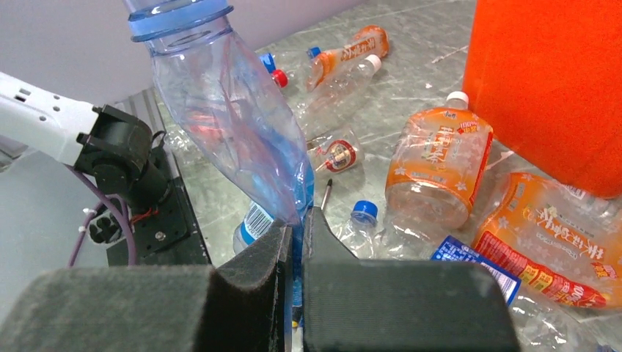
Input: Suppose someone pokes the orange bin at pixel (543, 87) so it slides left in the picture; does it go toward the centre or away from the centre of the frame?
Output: Toward the centre.
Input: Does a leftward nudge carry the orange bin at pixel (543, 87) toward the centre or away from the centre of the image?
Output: Toward the centre.
